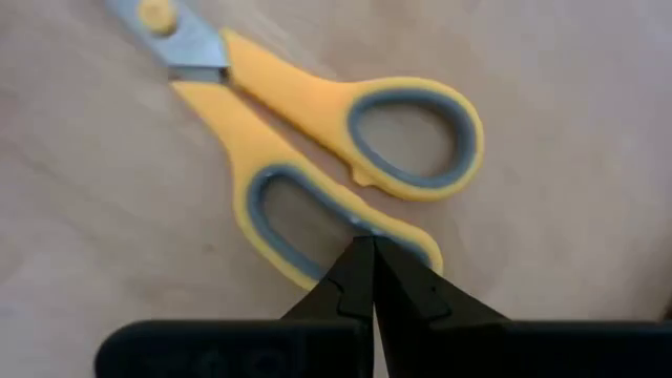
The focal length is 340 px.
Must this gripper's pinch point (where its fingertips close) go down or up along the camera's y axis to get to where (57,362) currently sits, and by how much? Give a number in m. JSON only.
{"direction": "down", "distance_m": 0.040}

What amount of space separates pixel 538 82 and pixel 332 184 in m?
0.10

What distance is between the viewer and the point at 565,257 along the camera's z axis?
149 millimetres

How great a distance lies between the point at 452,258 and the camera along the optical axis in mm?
143

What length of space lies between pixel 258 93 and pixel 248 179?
0.108ft

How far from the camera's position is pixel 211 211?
0.13m

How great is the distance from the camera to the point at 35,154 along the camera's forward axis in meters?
0.12

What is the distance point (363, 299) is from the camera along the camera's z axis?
0.214 ft

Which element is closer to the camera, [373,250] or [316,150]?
[373,250]

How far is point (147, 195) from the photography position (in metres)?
0.12

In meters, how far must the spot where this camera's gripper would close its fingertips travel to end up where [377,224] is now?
0.03

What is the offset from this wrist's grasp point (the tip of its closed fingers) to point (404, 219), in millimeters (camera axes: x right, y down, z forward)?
(17, -7, 33)

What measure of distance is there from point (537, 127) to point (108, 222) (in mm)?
176

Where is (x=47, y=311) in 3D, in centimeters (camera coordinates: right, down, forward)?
(-10.0, 4.1, 11.5)

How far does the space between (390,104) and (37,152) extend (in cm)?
13.0

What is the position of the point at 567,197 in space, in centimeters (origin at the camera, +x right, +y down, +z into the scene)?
(10.0, 0.3, 14.8)

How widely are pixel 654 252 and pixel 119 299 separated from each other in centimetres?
22.2

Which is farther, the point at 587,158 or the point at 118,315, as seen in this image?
the point at 587,158

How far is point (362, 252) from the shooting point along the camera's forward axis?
3.57 inches

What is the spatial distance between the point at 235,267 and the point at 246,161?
0.136 ft

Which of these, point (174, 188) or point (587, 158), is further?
point (587, 158)

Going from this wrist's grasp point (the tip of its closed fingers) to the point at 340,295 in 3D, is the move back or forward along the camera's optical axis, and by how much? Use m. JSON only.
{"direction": "back", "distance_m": 0.042}

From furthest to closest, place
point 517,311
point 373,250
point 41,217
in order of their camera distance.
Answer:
point 517,311, point 41,217, point 373,250

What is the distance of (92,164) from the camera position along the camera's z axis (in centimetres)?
11.9

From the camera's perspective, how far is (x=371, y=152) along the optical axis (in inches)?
5.33

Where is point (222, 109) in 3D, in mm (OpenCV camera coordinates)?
(-44, -31, 129)

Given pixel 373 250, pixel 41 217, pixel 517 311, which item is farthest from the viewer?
pixel 517 311
